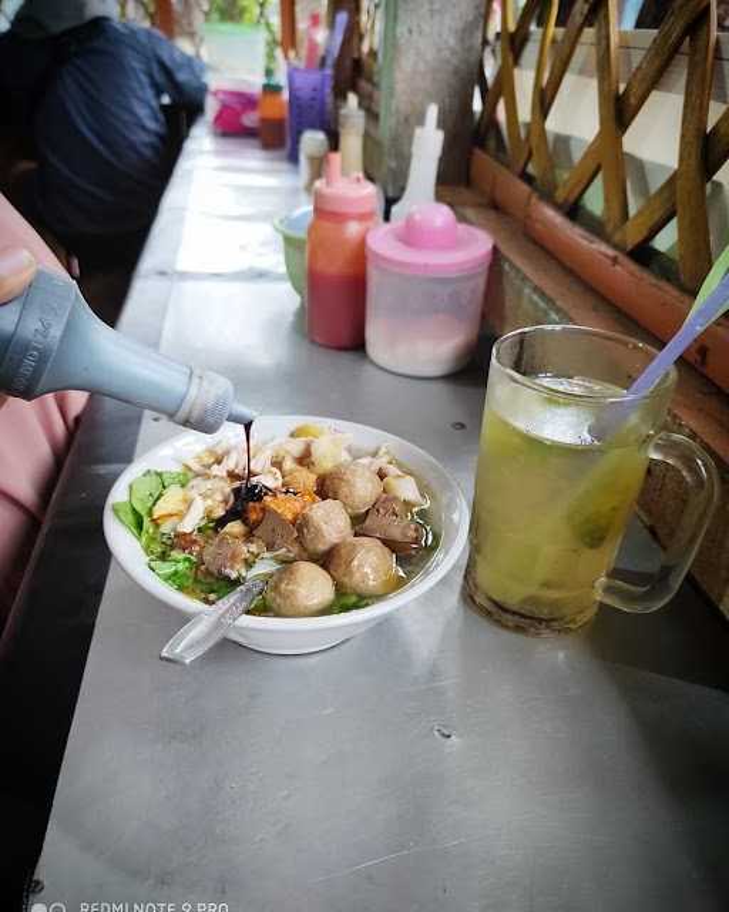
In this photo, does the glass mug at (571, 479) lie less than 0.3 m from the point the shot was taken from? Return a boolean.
False
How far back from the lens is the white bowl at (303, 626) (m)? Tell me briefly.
0.484 m or so.
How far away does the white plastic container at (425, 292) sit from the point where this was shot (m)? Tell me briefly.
0.735 m.
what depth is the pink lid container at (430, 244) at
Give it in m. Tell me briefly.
Around 0.724 m.
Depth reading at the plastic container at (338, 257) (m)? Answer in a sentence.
The depth is 0.767 m.
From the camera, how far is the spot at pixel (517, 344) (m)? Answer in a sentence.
Its depth is about 0.540 m.
